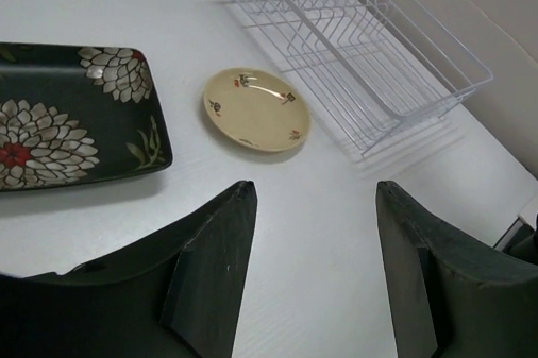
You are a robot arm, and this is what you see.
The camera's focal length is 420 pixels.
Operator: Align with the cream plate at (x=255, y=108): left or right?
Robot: Left
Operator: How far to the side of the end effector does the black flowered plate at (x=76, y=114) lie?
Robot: 26.8cm left
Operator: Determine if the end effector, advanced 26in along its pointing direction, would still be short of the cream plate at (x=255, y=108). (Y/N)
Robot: N
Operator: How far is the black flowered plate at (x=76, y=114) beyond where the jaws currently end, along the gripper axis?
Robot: 22.3cm
